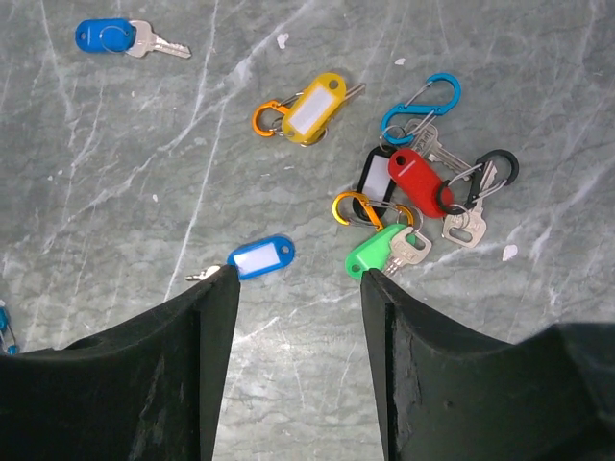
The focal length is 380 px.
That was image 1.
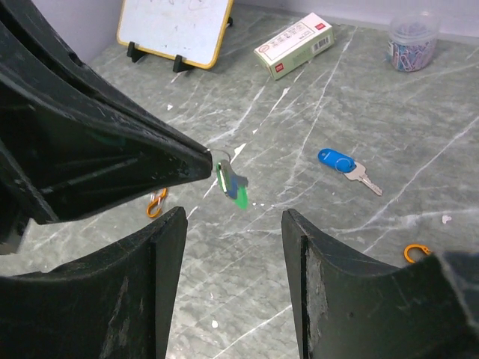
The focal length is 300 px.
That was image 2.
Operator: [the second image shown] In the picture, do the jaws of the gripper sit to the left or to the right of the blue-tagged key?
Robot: left
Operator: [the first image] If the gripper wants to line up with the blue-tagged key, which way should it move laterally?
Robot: left
